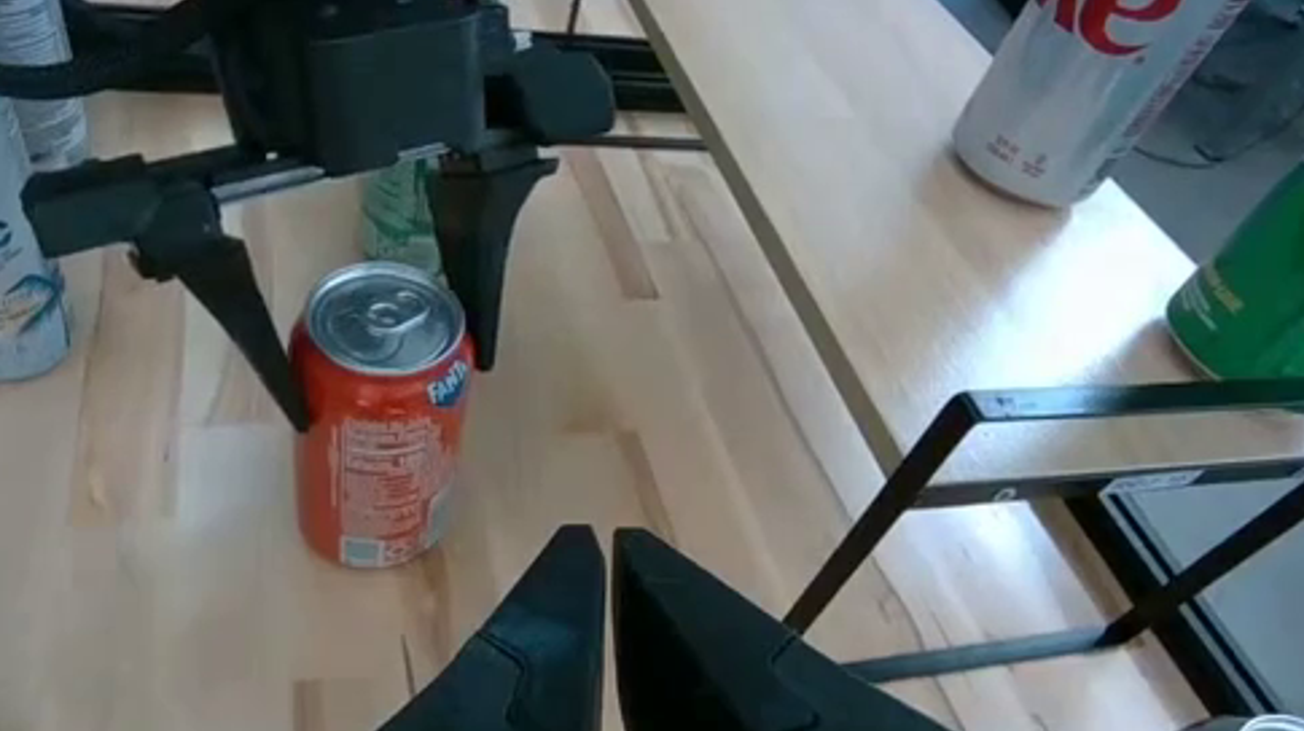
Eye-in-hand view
The red soda can at pixel (380,348) and the Diet Coke can at pixel (1127,14) are 29.0 cm apart.
